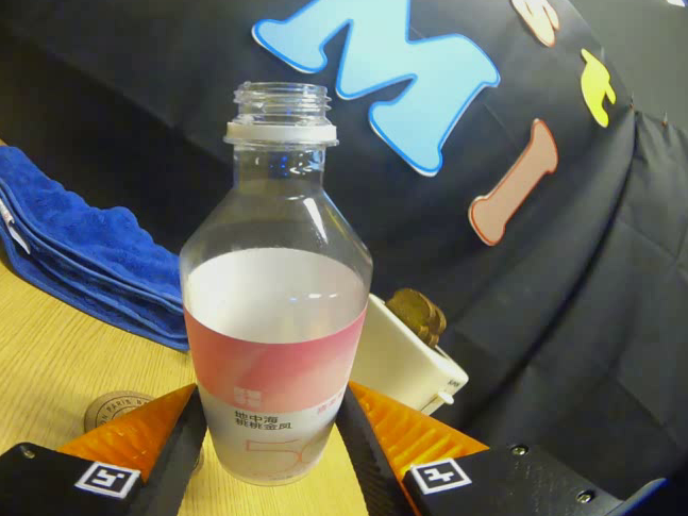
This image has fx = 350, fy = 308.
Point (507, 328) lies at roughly 795 millimetres from the camera.
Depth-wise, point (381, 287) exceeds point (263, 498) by 407 millimetres.
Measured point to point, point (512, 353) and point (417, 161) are 669 millimetres apart.
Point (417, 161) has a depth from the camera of 540 millimetres.
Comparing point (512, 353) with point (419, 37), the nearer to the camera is point (419, 37).
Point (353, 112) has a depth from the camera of 474 millimetres.
